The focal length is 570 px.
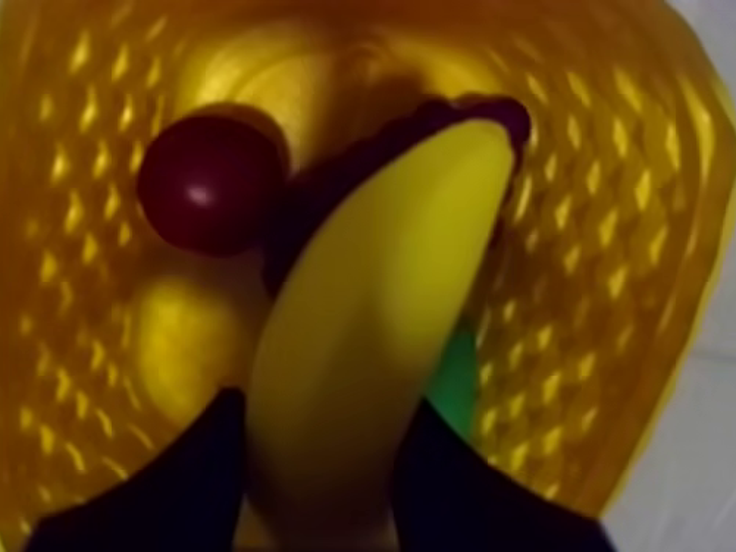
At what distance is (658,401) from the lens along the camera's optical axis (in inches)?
5.53

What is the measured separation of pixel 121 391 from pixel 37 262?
0.070m

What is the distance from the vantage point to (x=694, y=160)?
0.136m

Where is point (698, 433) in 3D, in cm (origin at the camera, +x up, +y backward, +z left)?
(-8.7, -27.1, -18.5)

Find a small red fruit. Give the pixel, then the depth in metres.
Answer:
(209, 184), 0.159 metres

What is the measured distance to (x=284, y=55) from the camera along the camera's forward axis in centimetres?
18.9

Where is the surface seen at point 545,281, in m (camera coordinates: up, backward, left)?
(-0.002, -0.199, -0.064)

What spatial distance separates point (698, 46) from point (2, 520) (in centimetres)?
21.4

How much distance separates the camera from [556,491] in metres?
0.175

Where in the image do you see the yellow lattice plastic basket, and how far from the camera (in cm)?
(35, 294), 13.0 cm

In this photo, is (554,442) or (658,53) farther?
(554,442)

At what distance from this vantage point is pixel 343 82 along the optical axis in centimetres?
19.6

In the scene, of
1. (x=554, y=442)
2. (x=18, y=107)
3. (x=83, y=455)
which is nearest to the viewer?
(x=18, y=107)

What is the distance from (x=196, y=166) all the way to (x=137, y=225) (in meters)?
0.035

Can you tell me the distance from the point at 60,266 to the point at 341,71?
116 mm

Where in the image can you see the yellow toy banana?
(359, 323)

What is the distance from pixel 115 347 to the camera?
17.8cm

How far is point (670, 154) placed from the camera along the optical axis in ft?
0.481

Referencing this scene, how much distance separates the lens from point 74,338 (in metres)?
0.155

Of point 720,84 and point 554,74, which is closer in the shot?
point 720,84
